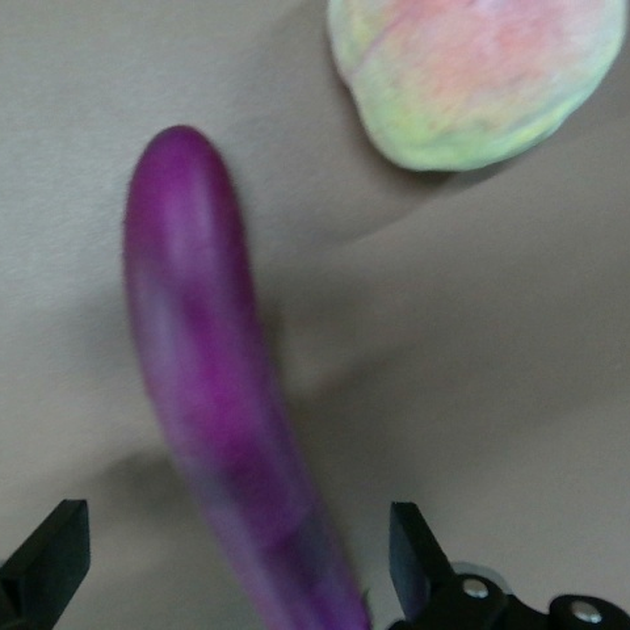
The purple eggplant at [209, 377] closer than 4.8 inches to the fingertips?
Yes.
